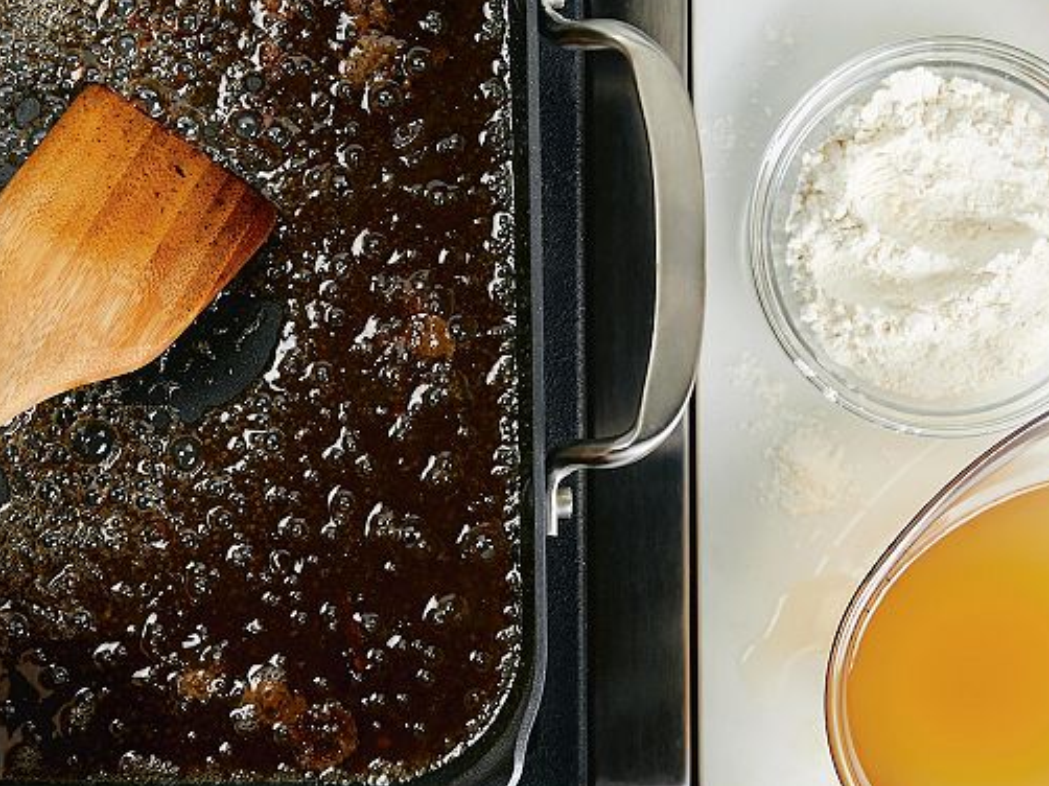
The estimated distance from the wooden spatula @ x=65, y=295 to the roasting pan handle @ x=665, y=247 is sixteen centimetres.
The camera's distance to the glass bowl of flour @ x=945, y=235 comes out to seventy-seven centimetres.
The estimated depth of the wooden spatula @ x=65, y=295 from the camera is seventy-two centimetres.
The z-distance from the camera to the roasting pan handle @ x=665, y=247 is seventy centimetres.
